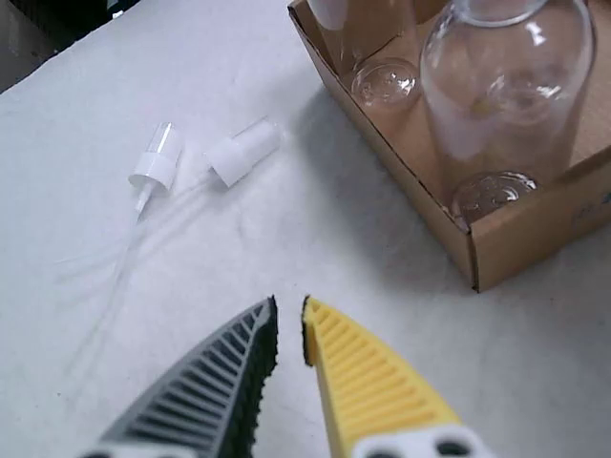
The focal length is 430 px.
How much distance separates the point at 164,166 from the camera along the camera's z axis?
0.888ft

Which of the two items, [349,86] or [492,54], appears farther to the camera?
[349,86]

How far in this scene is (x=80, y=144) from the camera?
0.341 m

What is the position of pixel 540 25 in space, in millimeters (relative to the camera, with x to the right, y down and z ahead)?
(56, -49, 102)

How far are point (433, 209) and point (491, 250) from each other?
0.080 ft

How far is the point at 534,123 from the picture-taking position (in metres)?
0.120

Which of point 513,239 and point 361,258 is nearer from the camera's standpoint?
point 513,239

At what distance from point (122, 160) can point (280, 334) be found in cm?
19.0

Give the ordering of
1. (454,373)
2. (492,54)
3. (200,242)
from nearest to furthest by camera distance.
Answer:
(492,54) → (454,373) → (200,242)

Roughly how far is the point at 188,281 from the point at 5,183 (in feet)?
0.762

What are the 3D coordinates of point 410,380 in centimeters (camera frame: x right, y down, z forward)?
(2.3, 3.2, 9.3)

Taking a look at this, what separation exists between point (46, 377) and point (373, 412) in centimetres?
23.0

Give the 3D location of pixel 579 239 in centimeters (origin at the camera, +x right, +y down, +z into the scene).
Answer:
(10.7, 0.2, 16.9)

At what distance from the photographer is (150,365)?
21.9cm

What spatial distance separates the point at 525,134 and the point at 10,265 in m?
0.328

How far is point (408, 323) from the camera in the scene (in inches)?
7.07

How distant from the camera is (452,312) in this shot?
0.175 meters

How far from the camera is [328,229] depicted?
21.5cm

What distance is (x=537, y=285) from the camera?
167mm

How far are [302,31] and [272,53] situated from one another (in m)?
0.081

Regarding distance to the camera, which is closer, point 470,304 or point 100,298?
point 470,304

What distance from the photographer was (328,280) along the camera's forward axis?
0.664ft

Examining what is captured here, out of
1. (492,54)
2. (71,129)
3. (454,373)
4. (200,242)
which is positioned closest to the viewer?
(492,54)
